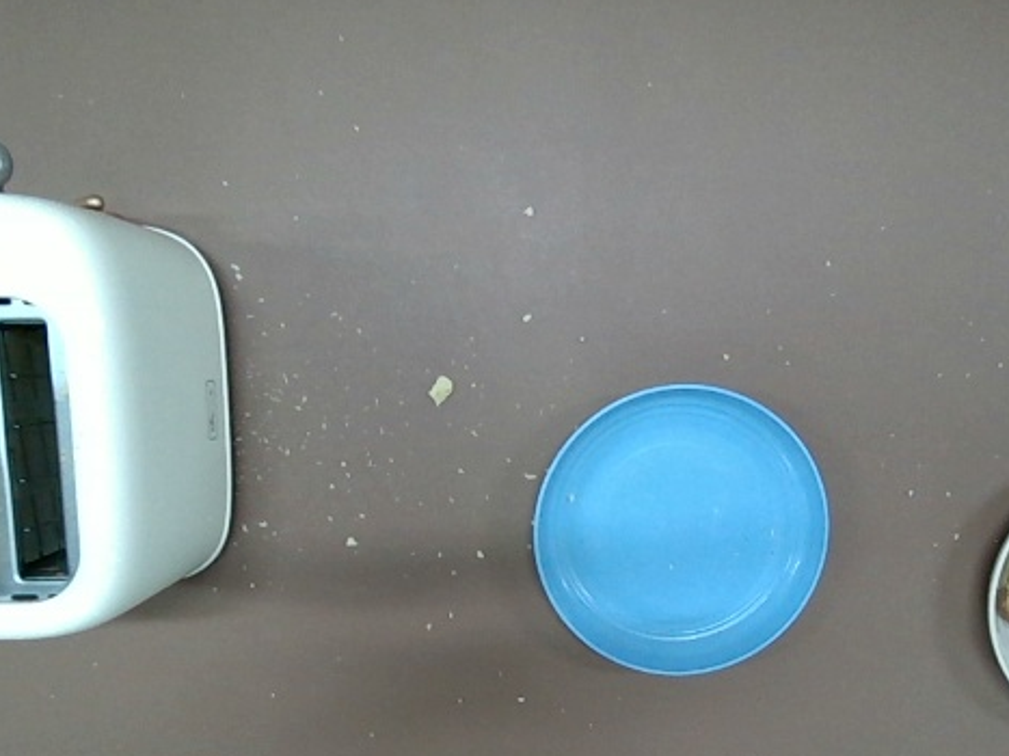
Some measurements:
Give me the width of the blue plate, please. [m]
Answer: 0.199 m
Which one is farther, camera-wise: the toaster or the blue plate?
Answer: The blue plate
